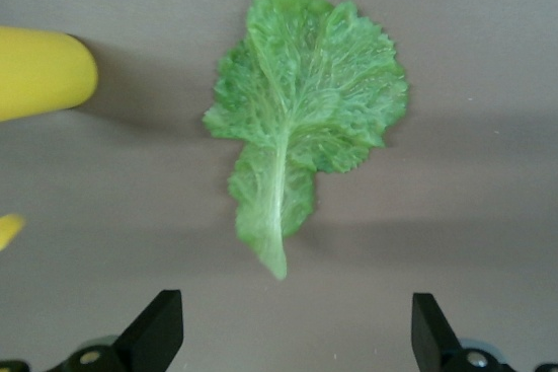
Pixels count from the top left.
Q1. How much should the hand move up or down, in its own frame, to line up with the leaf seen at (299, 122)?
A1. up by 3 in

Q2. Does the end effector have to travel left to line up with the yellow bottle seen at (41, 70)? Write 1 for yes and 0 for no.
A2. 1

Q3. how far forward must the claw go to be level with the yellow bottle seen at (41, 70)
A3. around 2 in

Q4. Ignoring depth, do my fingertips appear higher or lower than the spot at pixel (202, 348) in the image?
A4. higher

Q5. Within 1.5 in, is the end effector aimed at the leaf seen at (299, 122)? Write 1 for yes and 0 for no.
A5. 0

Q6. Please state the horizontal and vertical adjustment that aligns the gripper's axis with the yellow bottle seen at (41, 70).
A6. left by 5 in, up by 4 in

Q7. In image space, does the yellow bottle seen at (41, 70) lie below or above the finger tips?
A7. above

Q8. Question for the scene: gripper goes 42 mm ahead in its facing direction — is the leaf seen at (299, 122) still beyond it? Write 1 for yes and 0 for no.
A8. 1

